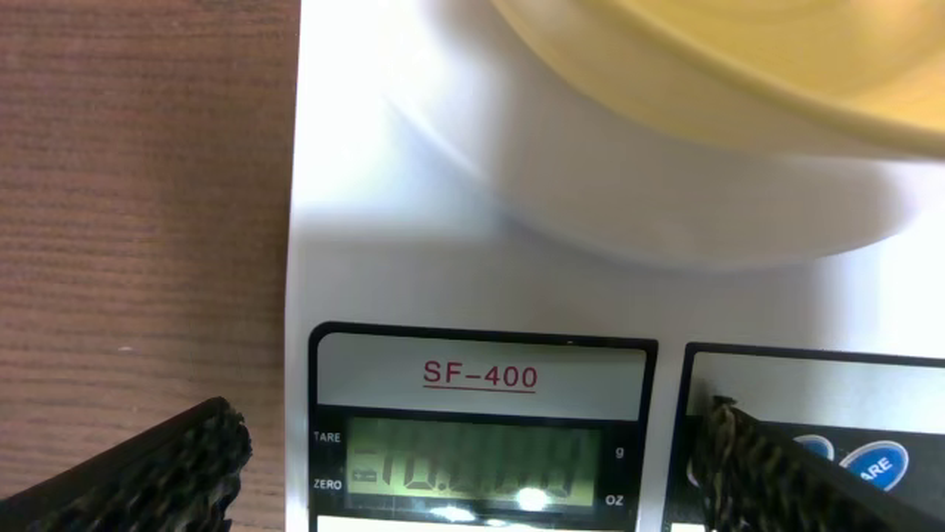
Along the approach axis, how far is the white scale located at (451, 296) ahead of the jaws (centimetres)?
Something like 1.0 cm.

Give the two-axis move, ignoring depth, that centers the gripper on the white scale located at (451, 296). (in centimetres)
0.4 cm left and 2.6 cm up, roughly.

